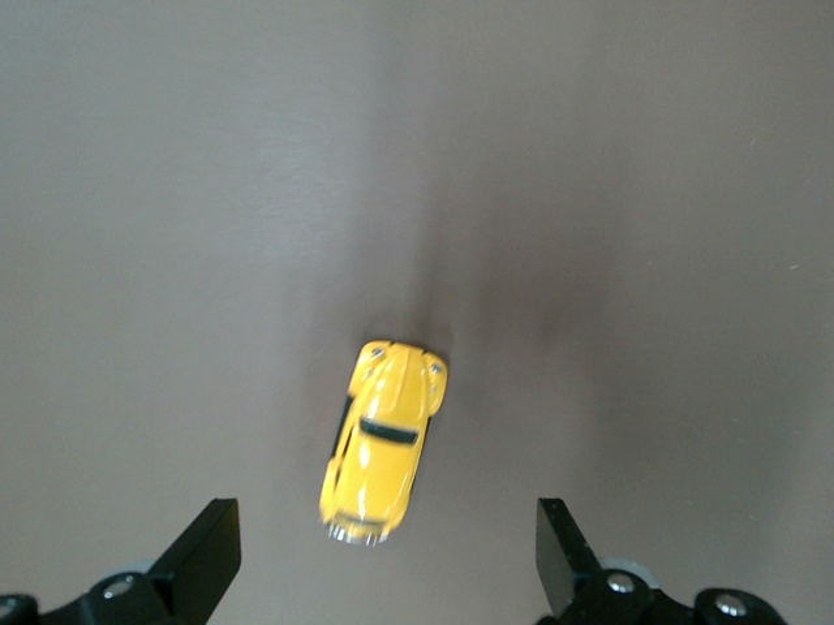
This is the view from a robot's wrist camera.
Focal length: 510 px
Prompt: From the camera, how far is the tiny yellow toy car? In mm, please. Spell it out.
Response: two hundred forty-six millimetres

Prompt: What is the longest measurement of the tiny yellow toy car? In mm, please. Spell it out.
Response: one hundred six millimetres

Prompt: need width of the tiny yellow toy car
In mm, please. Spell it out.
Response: forty-three millimetres

